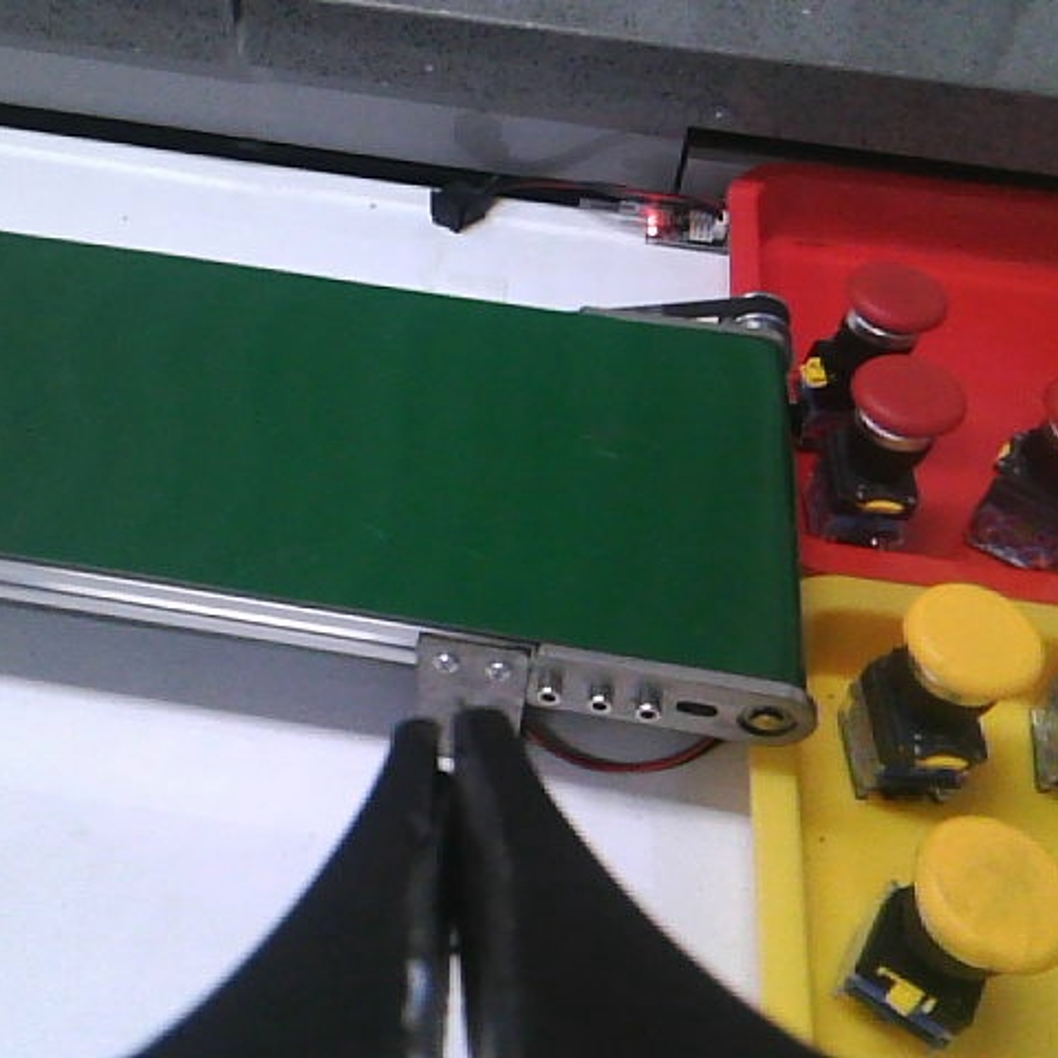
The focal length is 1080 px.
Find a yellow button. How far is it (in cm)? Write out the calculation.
Location: (995, 902)
Edge pixels: (997, 821), (997, 970)
Size in the image = 970 - 821 = 149 px
True size ≈ 3.5 cm
Distance from the camera = focal length · true size / size in the image = 1080 · 3.5 / 149 = 25.4 cm
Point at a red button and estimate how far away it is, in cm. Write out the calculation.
Location: (898, 298)
Edge pixels: (849, 298), (946, 298)
Size in the image = 946 - 849 = 97 px
True size ≈ 3.5 cm
Distance from the camera = focal length · true size / size in the image = 1080 · 3.5 / 97 = 39.0 cm
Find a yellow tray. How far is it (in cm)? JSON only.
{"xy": [829, 847], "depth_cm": 34.2}
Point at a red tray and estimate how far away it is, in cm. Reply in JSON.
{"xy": [1045, 274], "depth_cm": 53.5}
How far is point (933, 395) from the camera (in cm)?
36.9
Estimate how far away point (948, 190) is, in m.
0.520
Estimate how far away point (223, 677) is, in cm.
37.9
